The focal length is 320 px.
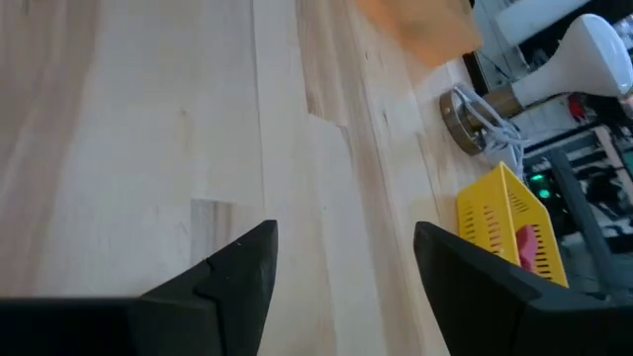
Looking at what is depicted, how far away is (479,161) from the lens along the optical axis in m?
0.45

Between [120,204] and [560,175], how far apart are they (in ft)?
10.46

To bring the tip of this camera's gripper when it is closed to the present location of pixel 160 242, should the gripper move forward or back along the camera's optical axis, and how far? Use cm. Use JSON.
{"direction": "forward", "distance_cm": 3.7}

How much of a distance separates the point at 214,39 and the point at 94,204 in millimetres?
132

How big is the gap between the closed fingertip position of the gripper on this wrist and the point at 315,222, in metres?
0.10

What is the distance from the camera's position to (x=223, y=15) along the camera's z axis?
0.23 m

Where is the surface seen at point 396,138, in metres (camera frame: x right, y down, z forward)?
(0.079, -0.041, 0.323)

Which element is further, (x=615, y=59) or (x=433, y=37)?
(x=433, y=37)

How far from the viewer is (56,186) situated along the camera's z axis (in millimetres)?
129

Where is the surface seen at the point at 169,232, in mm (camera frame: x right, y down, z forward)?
(-69, 25, 151)

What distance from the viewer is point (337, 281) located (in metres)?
0.21

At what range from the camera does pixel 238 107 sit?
0.20m

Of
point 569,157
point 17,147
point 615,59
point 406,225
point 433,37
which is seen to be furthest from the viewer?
point 569,157

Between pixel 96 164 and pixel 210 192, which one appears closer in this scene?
pixel 96 164

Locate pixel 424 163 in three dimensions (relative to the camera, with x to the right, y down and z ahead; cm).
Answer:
(11.5, -1.7, 34.3)

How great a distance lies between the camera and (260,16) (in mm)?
254

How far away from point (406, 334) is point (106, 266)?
0.20 metres

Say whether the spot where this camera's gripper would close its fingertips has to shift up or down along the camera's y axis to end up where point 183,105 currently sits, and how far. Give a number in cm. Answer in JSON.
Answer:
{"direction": "up", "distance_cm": 6.0}

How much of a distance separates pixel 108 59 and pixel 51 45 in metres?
0.02

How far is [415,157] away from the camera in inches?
13.20

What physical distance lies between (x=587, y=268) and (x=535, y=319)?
307.6 centimetres

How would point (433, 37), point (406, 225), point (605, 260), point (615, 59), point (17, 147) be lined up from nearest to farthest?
point (17, 147), point (406, 225), point (615, 59), point (433, 37), point (605, 260)

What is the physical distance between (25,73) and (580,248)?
314.9 centimetres

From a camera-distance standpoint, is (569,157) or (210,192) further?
(569,157)

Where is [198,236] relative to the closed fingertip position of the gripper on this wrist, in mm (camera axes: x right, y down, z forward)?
(-69, 10, 49)

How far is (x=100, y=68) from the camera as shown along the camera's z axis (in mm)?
157

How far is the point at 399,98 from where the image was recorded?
14.17 inches
